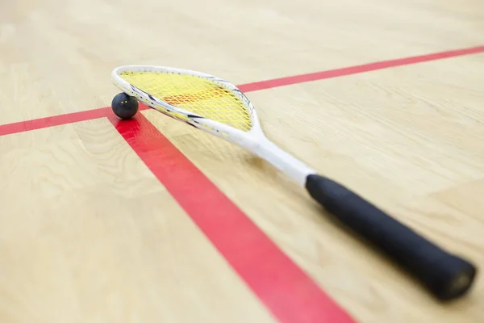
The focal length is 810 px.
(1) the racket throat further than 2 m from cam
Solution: No
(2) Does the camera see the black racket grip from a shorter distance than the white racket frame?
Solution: Yes
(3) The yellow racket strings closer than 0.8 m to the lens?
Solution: No
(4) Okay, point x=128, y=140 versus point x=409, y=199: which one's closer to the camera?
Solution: Point x=409, y=199
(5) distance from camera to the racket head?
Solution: Around 1.178 m
